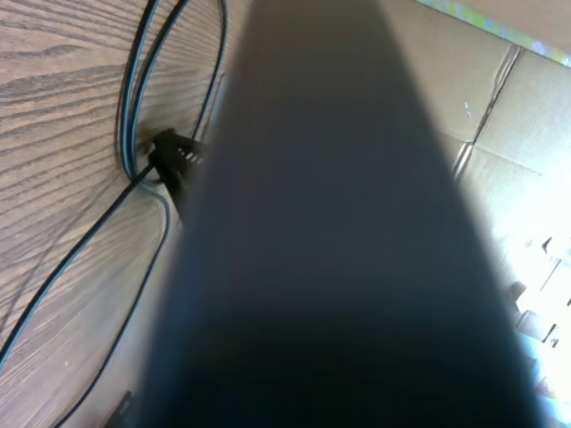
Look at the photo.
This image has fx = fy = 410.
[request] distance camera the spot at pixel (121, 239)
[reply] approx. 36.8 cm
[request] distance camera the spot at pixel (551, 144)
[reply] approx. 84.8 cm
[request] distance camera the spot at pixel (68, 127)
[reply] approx. 23.3 cm
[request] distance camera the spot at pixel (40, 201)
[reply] approx. 23.3 cm
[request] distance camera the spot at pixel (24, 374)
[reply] approx. 29.3 cm
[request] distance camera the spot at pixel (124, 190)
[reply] approx. 33.4 cm
